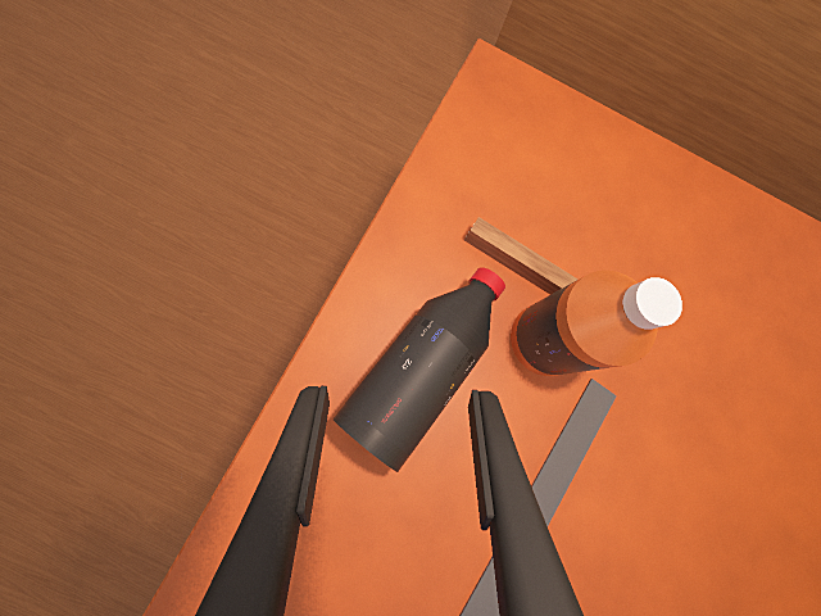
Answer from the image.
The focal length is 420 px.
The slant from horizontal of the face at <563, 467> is 0°.
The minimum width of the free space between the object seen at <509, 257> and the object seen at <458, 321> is 0.033 metres.
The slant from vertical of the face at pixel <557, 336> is 0°.
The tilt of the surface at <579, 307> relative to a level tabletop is 55°.
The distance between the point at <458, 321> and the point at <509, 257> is 0.105 metres.
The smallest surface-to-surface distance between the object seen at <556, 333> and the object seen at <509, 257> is 0.007 metres.
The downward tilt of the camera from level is 75°.
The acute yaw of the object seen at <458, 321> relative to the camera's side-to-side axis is 52°.
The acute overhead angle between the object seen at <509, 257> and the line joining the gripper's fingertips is 30°.
